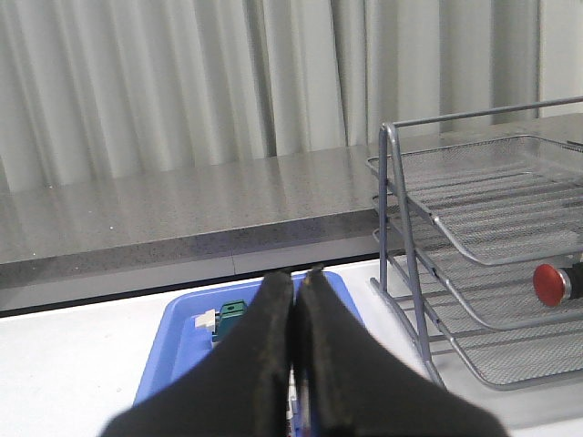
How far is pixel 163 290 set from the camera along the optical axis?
76.8 centimetres

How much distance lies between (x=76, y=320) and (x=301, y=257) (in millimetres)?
372

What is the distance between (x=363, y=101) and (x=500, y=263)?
104.8cm

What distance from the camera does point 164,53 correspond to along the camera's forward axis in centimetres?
129.8

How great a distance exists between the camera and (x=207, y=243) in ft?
2.456

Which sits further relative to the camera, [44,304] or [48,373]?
[44,304]

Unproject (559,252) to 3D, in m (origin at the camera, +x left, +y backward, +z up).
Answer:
(-0.227, -0.382, -0.046)

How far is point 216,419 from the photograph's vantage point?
6.0 cm

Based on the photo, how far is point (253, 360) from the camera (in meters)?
0.078

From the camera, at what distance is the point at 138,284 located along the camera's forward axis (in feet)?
2.498

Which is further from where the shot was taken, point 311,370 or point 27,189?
point 27,189

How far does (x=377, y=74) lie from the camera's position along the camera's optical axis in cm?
132.9

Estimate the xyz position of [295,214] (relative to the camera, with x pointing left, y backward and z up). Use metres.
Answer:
(-0.006, -0.781, -0.028)

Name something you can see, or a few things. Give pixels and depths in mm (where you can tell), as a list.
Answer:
- green block (232, 315)
- blue tray (172, 356): 565 mm
- rack (482, 237): 460 mm

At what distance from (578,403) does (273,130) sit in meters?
1.111

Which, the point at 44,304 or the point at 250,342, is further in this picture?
the point at 44,304

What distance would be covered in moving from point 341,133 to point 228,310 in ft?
2.983

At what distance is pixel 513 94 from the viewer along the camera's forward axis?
56.06 inches
